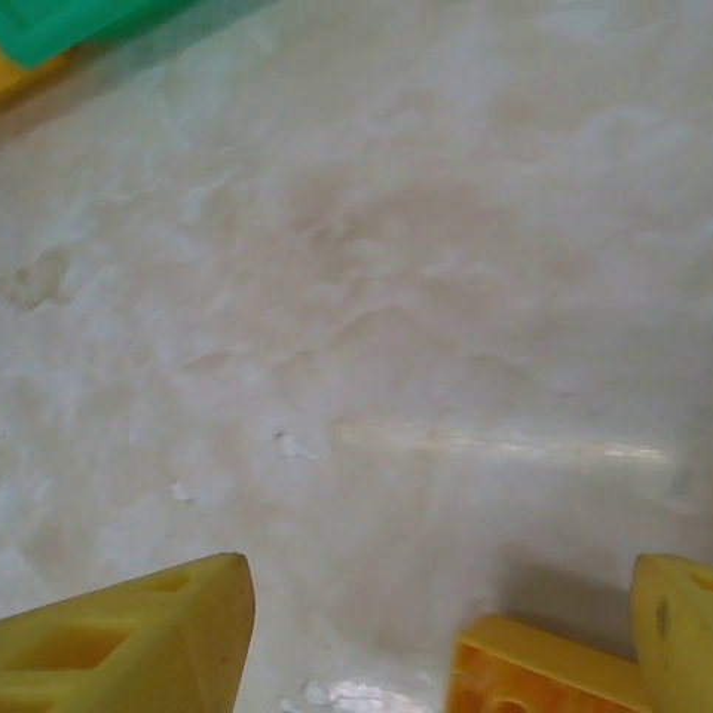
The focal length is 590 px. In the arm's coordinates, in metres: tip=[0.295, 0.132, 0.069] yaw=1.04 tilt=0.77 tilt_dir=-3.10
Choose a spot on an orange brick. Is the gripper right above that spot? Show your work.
Orange brick: at (550, 676)
Spot straight below the gripper: (550, 540)
Offset right in the picture ≈ 0.006 m
Offset up in the picture ≈ -0.024 m
Picture right, in the arm's axes = (cos(yaw), sin(yaw)) = (cos(1.04), sin(1.04)) = (0.506, 0.862)
Picture up, in the arm's axes = (-sin(yaw), cos(yaw)) = (-0.862, 0.506)
Move = offset right * picture right + offset up * picture up = 0.006 * (0.506, 0.862) + (-0.024) * (-0.862, 0.506) = (0.024, -0.007) m
New position = tip + move = (0.295, 0.132) + (0.024, -0.007) = (0.319, 0.125) m
Distance to move = sqrt(0.024^2 + (-0.007)^2) = 0.025 m
Lined up (within 0.02 m)? 0.025 >= 0.02, so no
